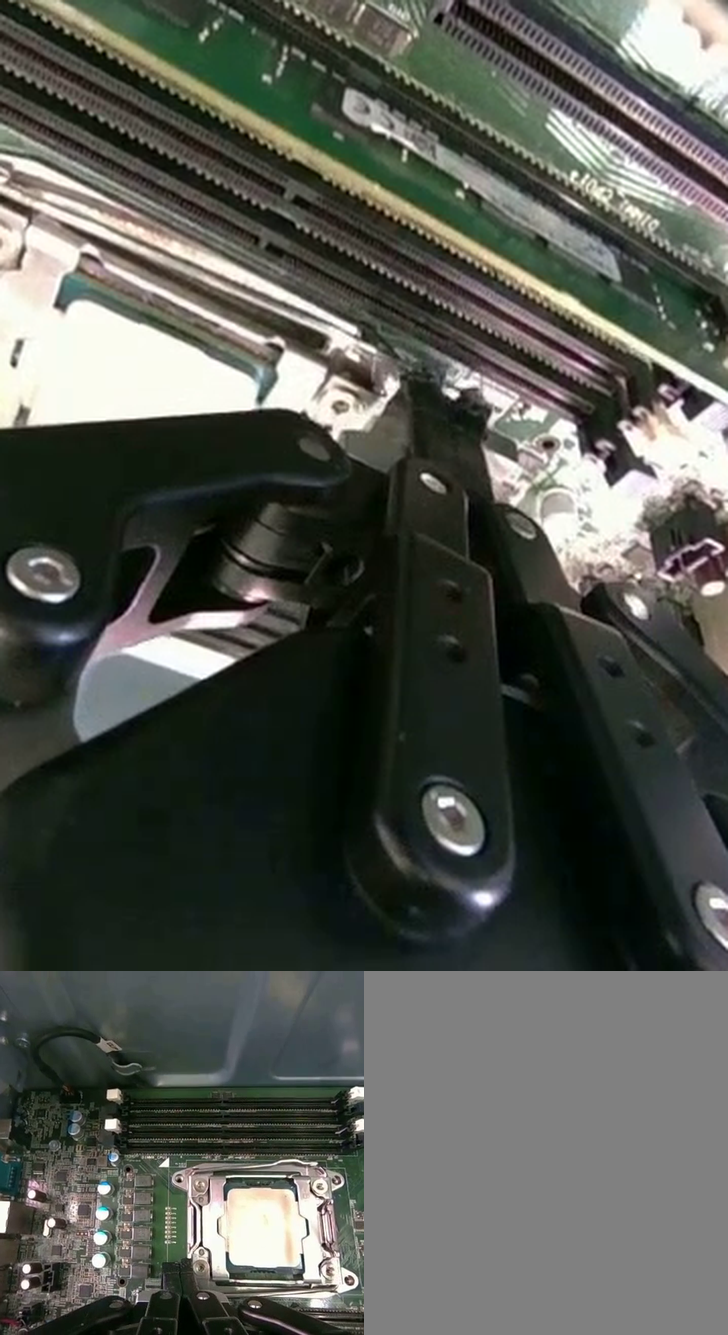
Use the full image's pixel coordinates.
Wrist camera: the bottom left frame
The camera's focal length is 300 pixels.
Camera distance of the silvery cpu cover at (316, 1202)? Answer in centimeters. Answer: about 17.6 centimeters
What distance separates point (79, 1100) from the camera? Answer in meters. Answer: about 0.200 meters
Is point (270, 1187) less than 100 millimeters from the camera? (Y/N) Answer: N
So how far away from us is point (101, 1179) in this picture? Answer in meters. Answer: about 0.185 meters
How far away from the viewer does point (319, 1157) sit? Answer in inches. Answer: about 7.4 inches
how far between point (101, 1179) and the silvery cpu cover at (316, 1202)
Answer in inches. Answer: about 5.0 inches
